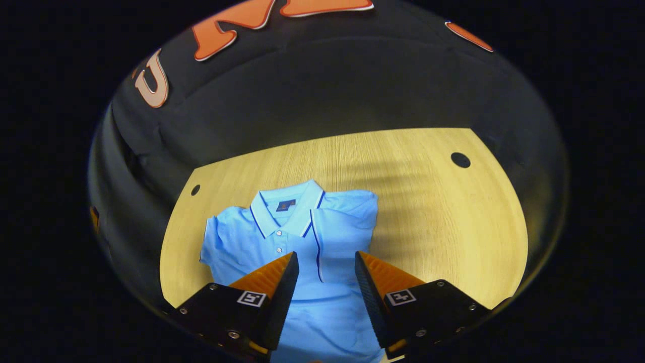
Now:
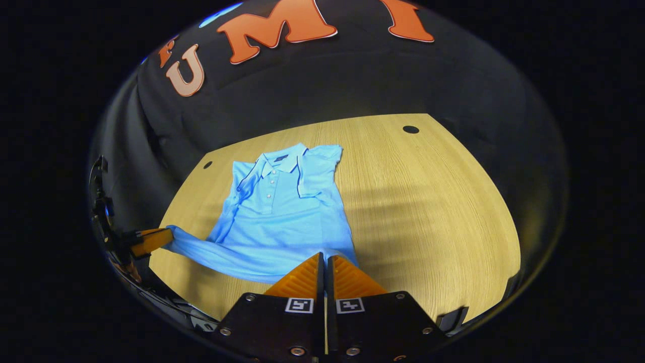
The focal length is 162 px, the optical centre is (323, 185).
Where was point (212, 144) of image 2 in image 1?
[198, 159]
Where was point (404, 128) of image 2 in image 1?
[452, 156]
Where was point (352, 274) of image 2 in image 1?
on the gripper
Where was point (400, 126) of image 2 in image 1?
[447, 152]
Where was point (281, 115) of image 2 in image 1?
[280, 125]
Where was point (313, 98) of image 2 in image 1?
[327, 103]
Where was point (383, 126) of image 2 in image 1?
[425, 149]
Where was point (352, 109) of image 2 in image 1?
[383, 120]
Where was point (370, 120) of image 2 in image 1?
[405, 137]
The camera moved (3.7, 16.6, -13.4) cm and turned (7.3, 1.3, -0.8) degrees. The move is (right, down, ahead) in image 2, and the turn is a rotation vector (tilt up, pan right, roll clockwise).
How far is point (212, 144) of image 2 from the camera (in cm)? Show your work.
In image 1: (198, 159)
Lens distortion: too large to triangulate
Estimated depth ≈ 63.7 cm
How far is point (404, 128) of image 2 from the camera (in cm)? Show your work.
In image 1: (452, 156)
Lens distortion: too large to triangulate
Estimated depth ≈ 42.7 cm
